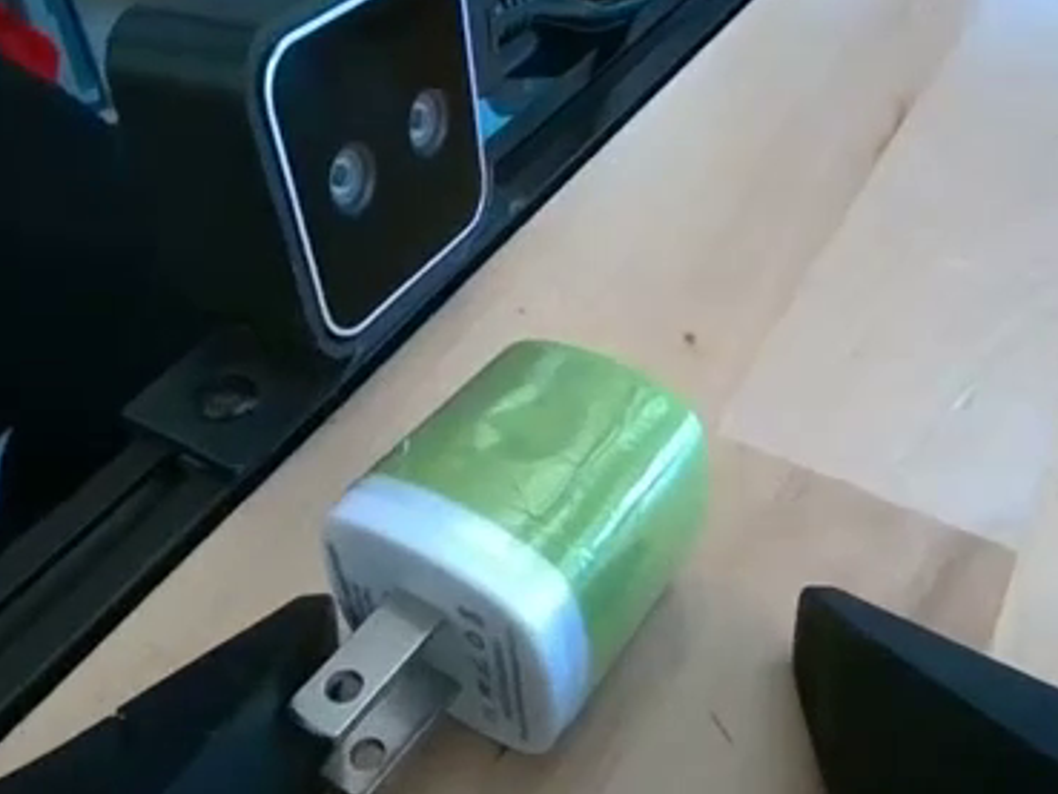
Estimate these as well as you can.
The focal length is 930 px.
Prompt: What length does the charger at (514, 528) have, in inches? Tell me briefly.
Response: Along its longest axis, the charger at (514, 528) measures 1.9 inches.

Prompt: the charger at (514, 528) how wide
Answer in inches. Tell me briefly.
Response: To grasp the charger at (514, 528), the gripper must open about 1.1 inches.

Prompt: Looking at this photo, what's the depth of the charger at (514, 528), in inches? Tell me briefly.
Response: The camera is separated from the charger at (514, 528) by 3.2 inches.

